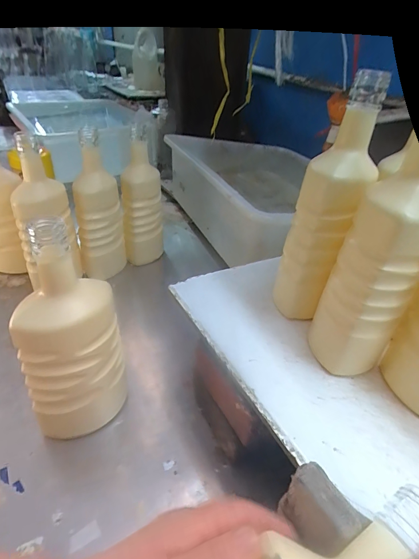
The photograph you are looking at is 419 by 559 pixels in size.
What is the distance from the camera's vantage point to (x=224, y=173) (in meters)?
0.950

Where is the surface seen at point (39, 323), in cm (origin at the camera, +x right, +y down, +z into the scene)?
(-14.9, 3.9, 30.0)

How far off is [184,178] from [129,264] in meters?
0.293

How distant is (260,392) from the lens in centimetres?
32.2

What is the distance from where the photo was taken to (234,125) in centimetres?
102.5

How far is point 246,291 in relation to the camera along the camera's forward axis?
45.2cm

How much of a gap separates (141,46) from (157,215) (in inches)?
39.38

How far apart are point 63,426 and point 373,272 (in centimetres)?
35.7

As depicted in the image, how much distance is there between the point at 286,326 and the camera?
40.0 centimetres

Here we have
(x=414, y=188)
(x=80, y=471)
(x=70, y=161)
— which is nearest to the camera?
(x=414, y=188)

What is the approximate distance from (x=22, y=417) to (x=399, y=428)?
410mm

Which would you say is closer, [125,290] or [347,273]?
[347,273]

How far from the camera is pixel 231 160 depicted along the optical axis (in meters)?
0.927

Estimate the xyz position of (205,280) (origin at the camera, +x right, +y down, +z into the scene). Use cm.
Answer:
(-0.6, 0.1, 47.6)

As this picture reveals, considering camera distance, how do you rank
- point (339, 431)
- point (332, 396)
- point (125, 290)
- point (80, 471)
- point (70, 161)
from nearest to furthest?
point (339, 431)
point (332, 396)
point (80, 471)
point (125, 290)
point (70, 161)

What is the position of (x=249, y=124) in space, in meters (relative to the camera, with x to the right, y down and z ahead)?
(0.128, -0.493, 1.088)

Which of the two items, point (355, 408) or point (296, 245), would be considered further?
point (296, 245)

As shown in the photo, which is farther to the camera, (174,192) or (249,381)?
(174,192)

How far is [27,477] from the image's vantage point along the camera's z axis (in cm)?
36.0

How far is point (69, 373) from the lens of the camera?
338 millimetres

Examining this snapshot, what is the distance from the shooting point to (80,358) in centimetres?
33.5

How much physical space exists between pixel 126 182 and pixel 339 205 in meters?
0.382

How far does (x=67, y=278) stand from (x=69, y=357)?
0.078 metres
